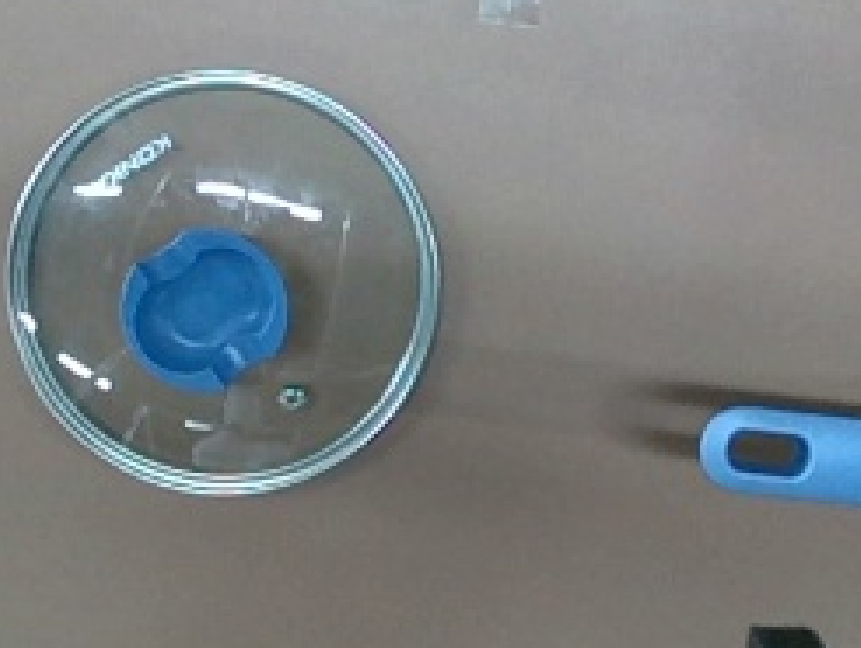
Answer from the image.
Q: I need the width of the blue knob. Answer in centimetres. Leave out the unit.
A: 6.1
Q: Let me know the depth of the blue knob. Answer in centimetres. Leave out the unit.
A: 49.5
